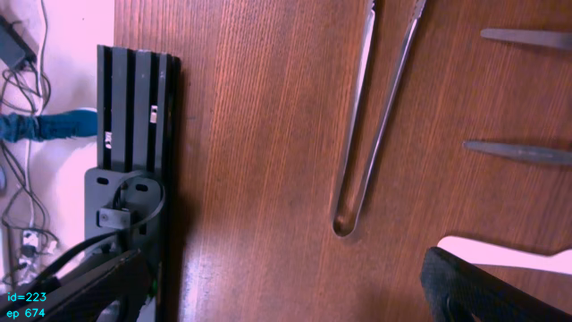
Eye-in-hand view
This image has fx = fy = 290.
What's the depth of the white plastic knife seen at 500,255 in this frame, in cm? About 25.4 cm.
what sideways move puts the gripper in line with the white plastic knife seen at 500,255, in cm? 19.0 cm to the right.
